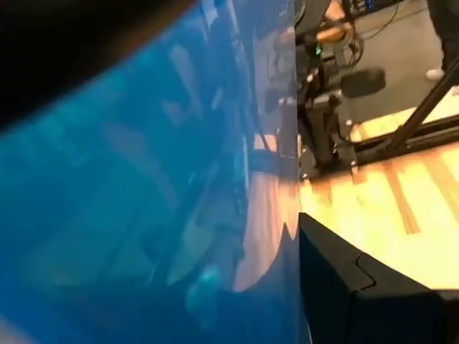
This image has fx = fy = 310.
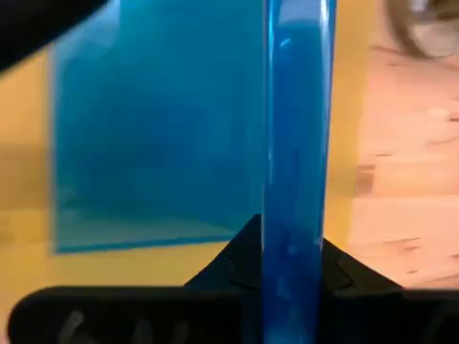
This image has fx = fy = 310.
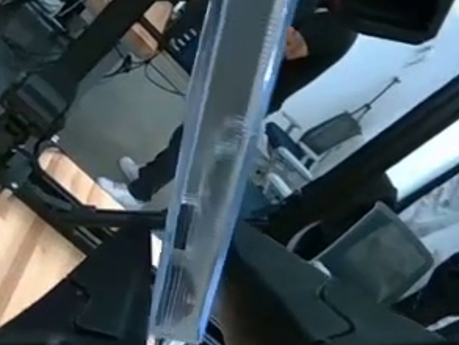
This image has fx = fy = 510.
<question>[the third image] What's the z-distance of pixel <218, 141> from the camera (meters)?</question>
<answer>0.081</answer>
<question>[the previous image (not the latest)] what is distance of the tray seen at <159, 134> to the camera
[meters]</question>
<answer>0.193</answer>
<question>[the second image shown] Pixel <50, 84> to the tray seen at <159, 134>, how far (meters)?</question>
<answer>0.062</answer>
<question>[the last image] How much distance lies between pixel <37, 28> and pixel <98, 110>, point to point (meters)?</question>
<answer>0.624</answer>
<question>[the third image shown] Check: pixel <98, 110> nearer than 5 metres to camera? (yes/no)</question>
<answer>Yes.</answer>
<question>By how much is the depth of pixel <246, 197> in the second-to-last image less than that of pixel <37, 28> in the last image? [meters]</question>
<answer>2.437</answer>
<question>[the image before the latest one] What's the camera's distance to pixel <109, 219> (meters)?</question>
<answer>0.189</answer>
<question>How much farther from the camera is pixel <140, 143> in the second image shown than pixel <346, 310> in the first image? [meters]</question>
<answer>0.130</answer>
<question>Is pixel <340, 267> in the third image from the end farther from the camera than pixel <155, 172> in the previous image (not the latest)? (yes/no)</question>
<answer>No.</answer>
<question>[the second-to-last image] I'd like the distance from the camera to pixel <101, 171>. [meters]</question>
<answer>0.185</answer>
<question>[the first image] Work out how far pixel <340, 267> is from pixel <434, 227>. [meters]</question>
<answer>0.515</answer>
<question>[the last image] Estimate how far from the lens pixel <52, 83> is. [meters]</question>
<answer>0.642</answer>
